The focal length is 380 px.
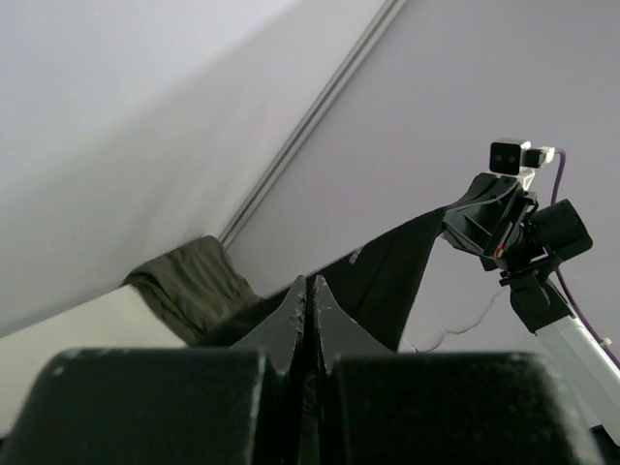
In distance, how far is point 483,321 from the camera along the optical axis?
2.697 ft

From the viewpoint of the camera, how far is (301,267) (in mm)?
954

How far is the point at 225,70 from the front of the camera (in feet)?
1.631

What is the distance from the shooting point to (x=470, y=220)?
442mm

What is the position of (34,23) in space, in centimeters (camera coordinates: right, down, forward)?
(-20.7, -15.8, 27.9)

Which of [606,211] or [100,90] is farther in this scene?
[606,211]

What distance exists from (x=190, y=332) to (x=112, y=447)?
736 mm

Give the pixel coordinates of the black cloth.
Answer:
(387, 276)

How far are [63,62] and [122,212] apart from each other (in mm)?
272

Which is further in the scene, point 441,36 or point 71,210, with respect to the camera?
point 441,36

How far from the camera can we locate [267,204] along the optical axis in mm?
950

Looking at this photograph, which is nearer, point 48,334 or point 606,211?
point 48,334

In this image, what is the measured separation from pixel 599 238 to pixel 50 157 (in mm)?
879

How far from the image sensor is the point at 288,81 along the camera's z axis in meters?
0.660

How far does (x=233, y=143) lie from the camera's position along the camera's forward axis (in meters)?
0.671

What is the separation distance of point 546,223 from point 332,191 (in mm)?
484

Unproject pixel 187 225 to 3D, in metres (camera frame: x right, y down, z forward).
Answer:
(-0.258, -0.021, 0.774)

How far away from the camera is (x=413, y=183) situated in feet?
2.669
